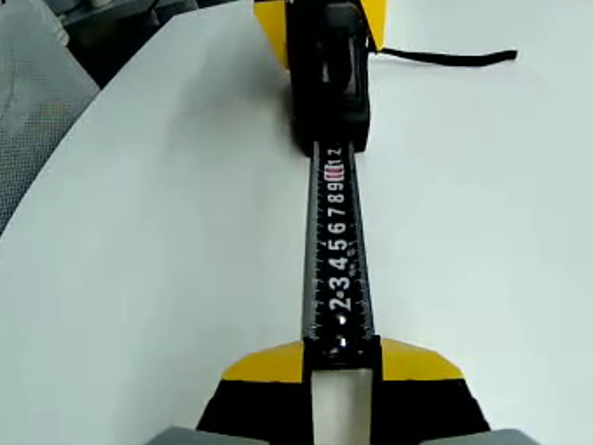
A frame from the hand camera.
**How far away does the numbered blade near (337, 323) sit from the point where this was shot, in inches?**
Its depth is about 5.0 in.

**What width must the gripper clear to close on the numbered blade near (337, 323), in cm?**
Something like 2.3 cm.

